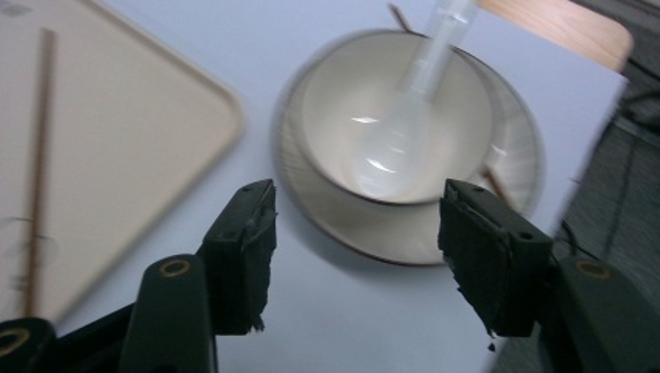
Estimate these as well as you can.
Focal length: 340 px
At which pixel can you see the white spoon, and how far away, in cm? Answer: <394, 146>, 22.1cm
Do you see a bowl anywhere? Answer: yep
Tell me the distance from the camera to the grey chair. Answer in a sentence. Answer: This photo doesn't show any grey chair.
